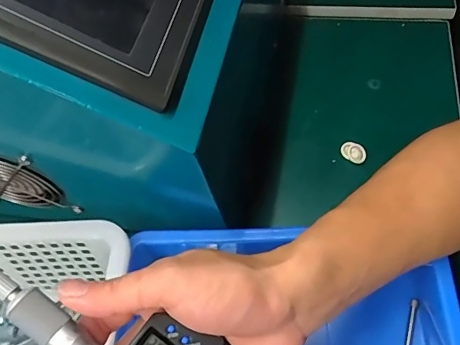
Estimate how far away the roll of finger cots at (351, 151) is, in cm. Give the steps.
Endpoints: (340, 153), (366, 153)
Actual size ≈ 2.7 cm
Size in the image = 366 - 340 = 26 px
Focal length ≈ 420 px
Depth = focal length · actual size / size in the image = 420 · 2.7 / 26 = 43.6 cm
